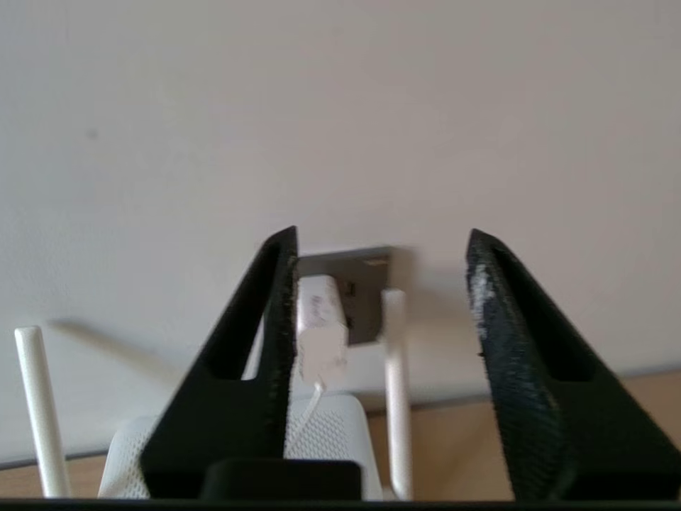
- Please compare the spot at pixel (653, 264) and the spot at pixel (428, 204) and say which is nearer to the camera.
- The spot at pixel (428, 204)
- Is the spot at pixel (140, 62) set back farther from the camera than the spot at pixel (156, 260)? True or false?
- False
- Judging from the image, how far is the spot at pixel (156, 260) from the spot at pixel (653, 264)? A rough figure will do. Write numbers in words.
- Thirty-six centimetres
